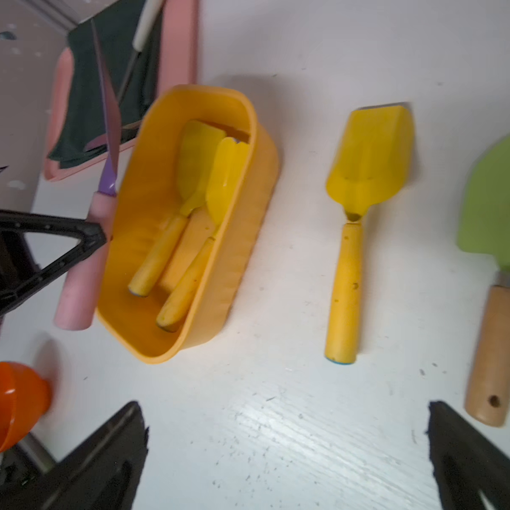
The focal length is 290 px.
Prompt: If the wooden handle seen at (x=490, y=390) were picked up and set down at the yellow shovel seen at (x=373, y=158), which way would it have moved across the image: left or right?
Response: Left

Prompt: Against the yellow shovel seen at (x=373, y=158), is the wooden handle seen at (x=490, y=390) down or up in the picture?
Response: Down

